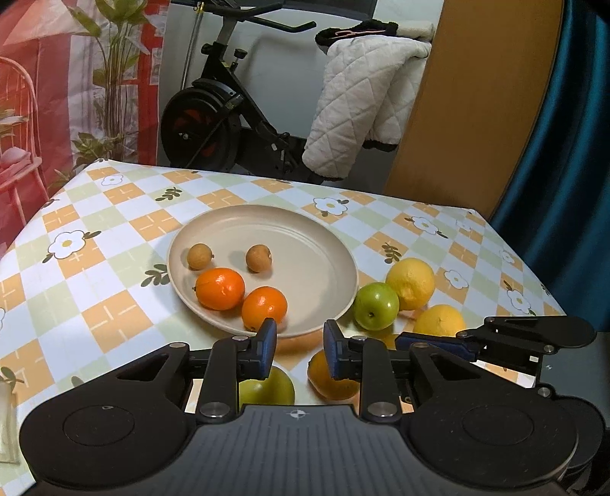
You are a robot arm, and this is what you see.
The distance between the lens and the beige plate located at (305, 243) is 0.349 meters.
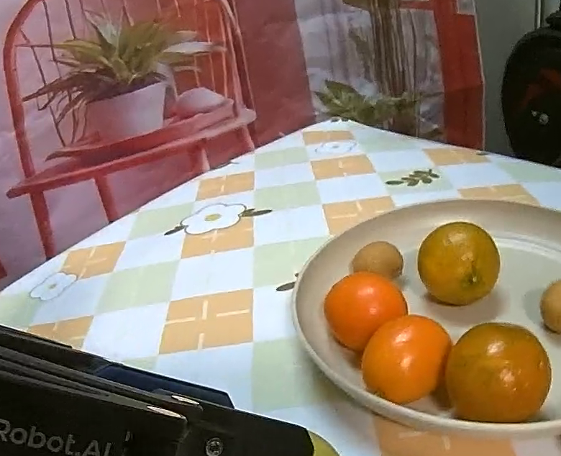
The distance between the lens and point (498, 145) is 1.440 meters.
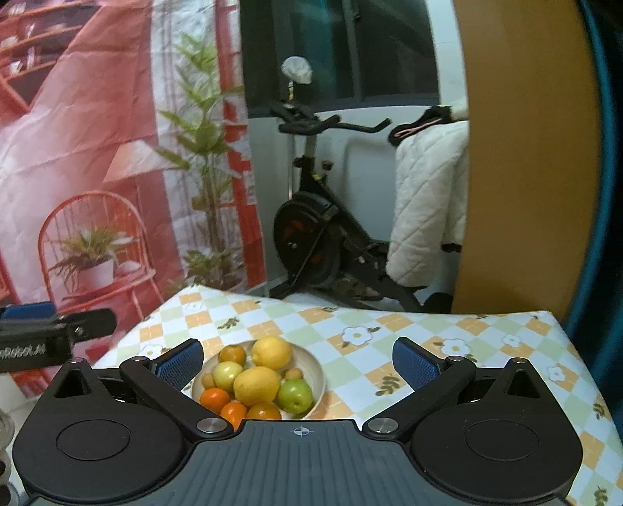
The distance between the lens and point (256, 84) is 1.473 meters.
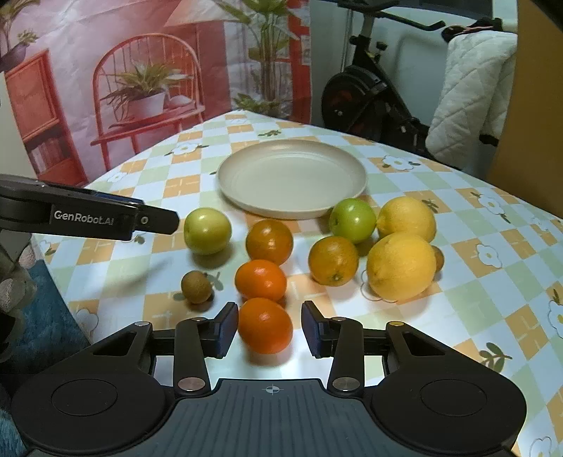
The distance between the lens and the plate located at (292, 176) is 0.357 meters.
